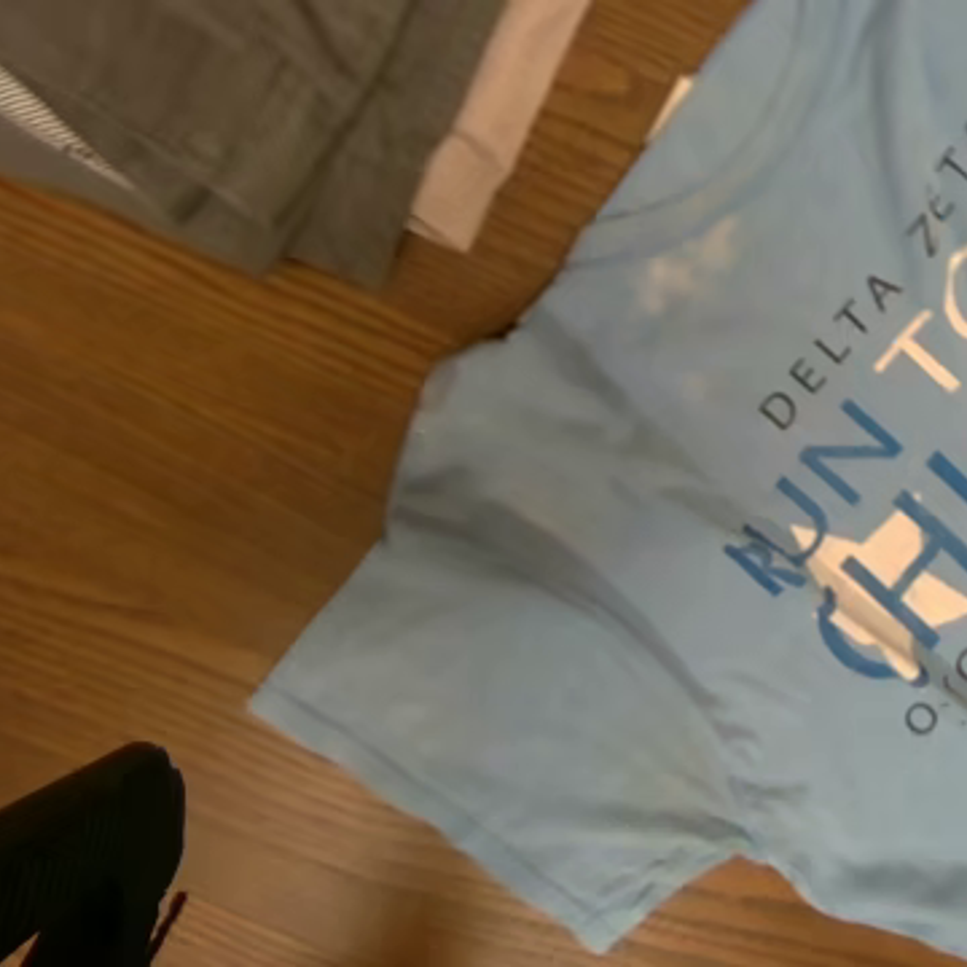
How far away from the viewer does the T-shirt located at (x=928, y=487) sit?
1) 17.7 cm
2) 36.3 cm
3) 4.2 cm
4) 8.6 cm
2)
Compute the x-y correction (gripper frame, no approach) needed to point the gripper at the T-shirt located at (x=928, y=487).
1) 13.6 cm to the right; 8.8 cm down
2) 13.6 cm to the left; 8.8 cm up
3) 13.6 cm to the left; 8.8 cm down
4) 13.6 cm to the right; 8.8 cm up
1)
